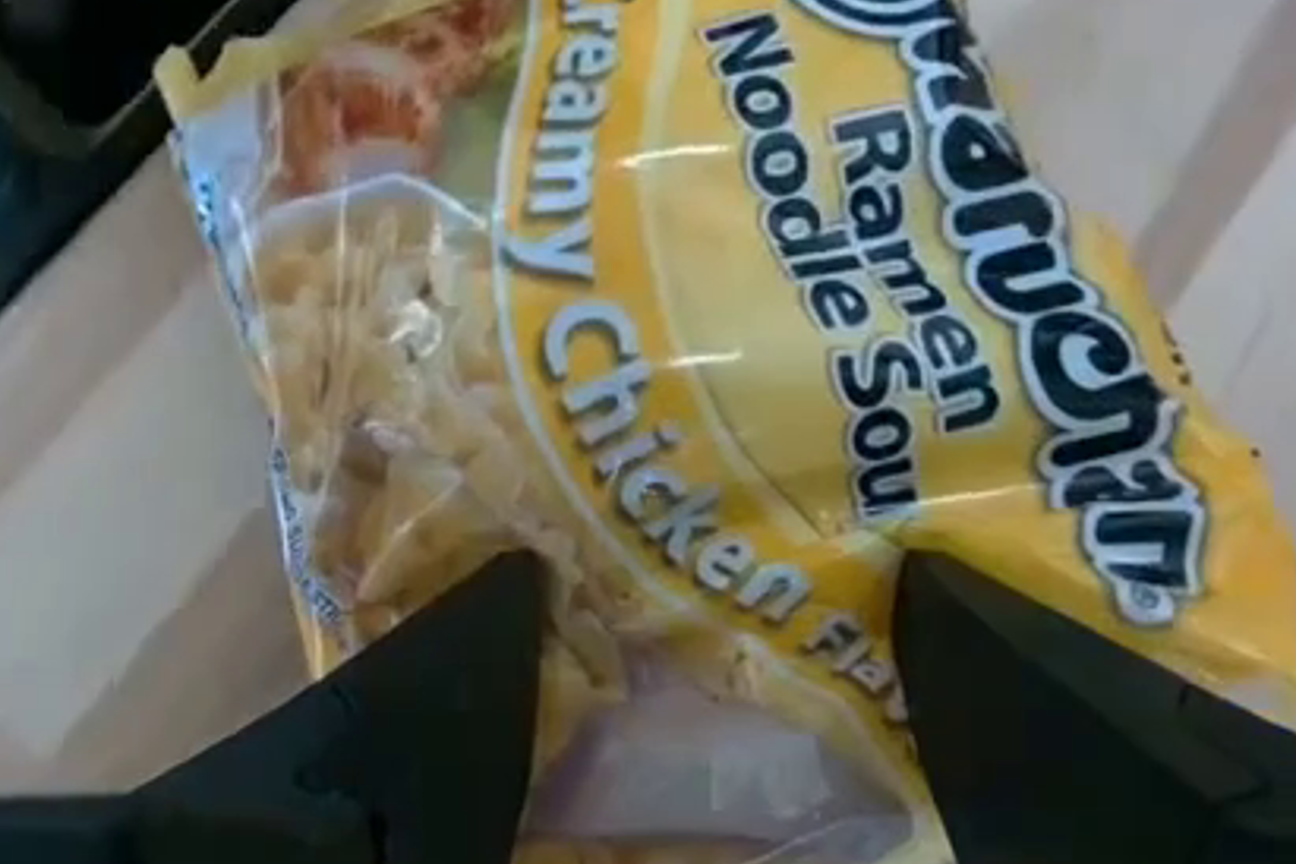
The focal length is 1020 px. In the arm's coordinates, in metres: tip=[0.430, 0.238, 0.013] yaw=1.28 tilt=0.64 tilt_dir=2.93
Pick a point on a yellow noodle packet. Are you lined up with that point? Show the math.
Yellow noodle packet: at (698, 329)
Spot straight below the gripper: (731, 599)
Offset right in the image ≈ -0.004 m
Offset up in the image ≈ 0.023 m
Image right, in the arm's axes = (cos(yaw), sin(yaw)) = (cos(1.28), sin(1.28)) = (0.287, 0.958)
Image up, in the arm's axes = (-sin(yaw), cos(yaw)) = (-0.958, 0.287)
Move = offset right * image right + offset up * image up = -0.004 * (0.287, 0.958) + 0.023 * (-0.958, 0.287) = (-0.023, 0.003) m
New position = tip + move = (0.430, 0.238) + (-0.023, 0.003) = (0.407, 0.241) m
Distance to move = sqrt((-0.023)^2 + 0.003^2) = 0.023 m
Lined up (within 0.02 m)? 0.023 >= 0.02, so no
